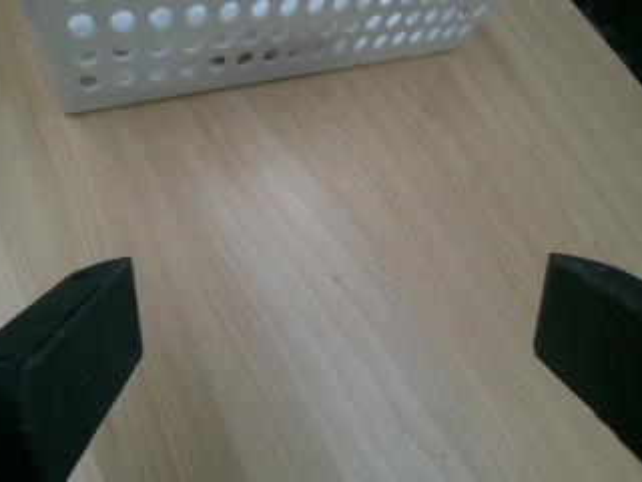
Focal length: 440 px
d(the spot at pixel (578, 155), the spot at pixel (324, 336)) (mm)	252
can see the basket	yes
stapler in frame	no
